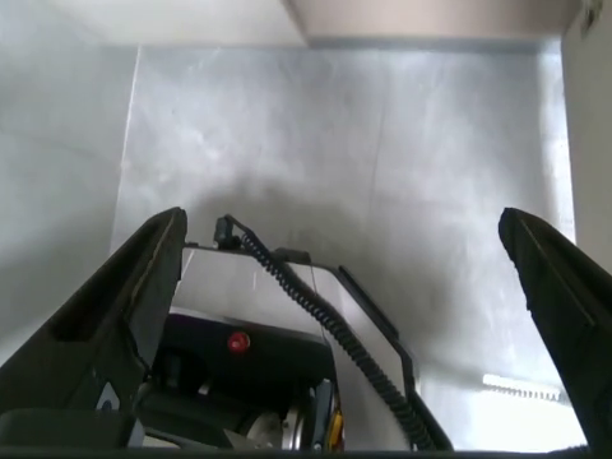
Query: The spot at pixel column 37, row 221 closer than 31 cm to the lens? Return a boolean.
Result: False
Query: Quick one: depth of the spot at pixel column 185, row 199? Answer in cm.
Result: Roughly 87.5 cm
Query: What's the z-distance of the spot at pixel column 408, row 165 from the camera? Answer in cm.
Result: Roughly 74.0 cm
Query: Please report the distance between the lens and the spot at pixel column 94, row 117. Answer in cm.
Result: Roughly 84.1 cm
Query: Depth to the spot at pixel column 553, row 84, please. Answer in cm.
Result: Roughly 67.3 cm
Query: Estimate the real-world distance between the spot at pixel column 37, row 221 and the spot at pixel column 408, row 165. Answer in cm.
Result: Roughly 67.6 cm
